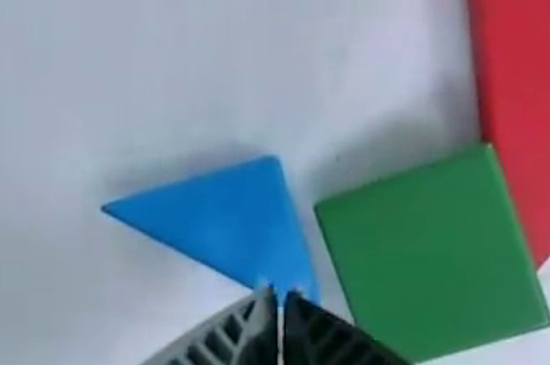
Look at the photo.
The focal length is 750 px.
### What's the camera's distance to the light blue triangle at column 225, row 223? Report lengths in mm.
134 mm

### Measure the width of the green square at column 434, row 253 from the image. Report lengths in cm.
3.3 cm

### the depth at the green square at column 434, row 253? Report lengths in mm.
134 mm

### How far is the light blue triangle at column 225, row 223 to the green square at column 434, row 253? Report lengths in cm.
3.8 cm

